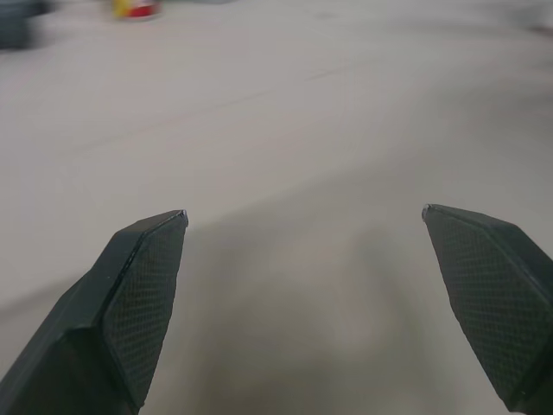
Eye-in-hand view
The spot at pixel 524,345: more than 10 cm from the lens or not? no
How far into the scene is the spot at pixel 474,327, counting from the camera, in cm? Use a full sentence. Seen from the camera, the spot at pixel 474,327 lies at a depth of 8 cm.
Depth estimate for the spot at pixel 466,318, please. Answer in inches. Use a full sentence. The range from the camera to the spot at pixel 466,318 is 3 in.
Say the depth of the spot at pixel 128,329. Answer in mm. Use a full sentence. The spot at pixel 128,329 is at a depth of 63 mm.
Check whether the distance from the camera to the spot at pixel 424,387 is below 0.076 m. no
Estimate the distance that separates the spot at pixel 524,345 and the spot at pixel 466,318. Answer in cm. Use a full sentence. The actual distance between the spot at pixel 524,345 and the spot at pixel 466,318 is close to 2 cm.
